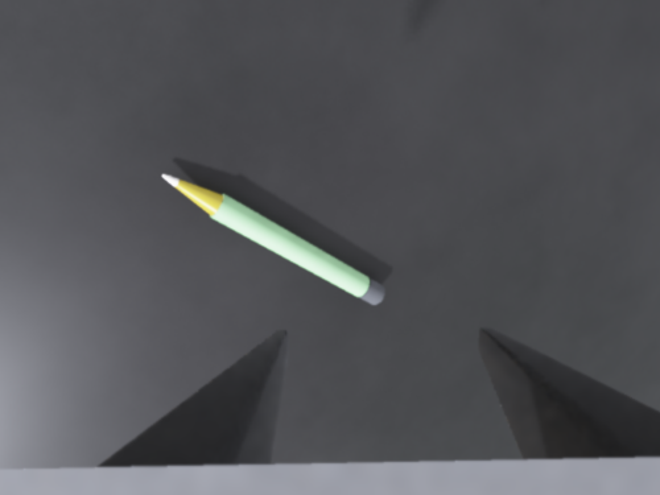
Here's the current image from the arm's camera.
Operator: Where along the depth axis is the marker at column 281, row 240, counting from the camera?
(A) 0.123 meters
(B) 0.198 meters
Robot: B
Operator: Estimate how far from the lens pixel column 565, row 52 is.
(A) 0.022 meters
(B) 0.103 meters
(C) 0.225 meters
(D) 0.047 meters
Robot: C
Operator: Is pixel column 409, row 202 in front of pixel column 211, row 38, as seen from the camera?
(A) No
(B) Yes
Robot: A
Operator: Along the viewing direction, how far away is pixel column 316, row 163?
(A) 0.202 meters
(B) 0.417 meters
(C) 0.098 meters
(D) 0.862 meters
Robot: A
Operator: Please tell me whether pixel column 638, row 223 or pixel column 658, row 46 is farther from the camera.
(A) pixel column 638, row 223
(B) pixel column 658, row 46
Robot: A
